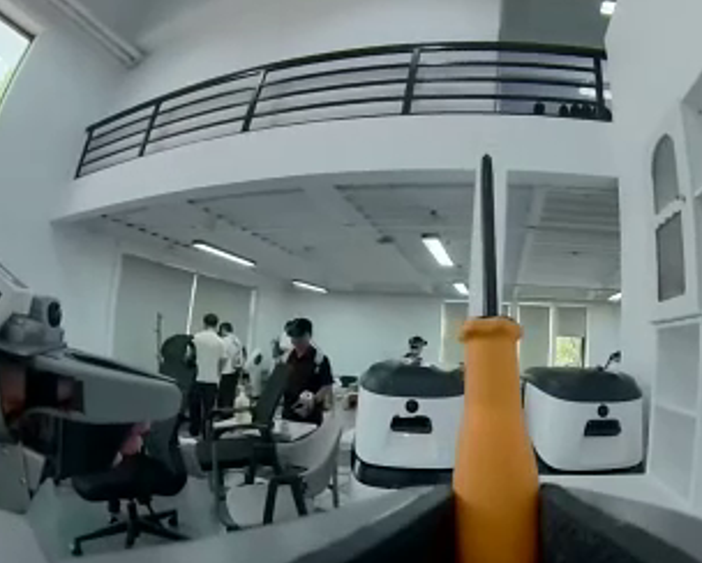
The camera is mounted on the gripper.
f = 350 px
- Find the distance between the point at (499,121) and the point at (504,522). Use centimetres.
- Approx. 257 cm.
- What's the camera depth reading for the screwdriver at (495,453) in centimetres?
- Approx. 9 cm.
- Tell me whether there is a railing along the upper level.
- Yes, a dark railing runs along the upper level.
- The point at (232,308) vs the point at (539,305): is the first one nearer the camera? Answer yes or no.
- No.
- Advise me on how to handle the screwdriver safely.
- Hold it firmly by its orange handle and keep the metal tip pointed away from people.
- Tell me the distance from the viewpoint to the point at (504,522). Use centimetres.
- Approx. 8 cm.
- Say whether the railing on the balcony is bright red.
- No, the balcony railing is black.
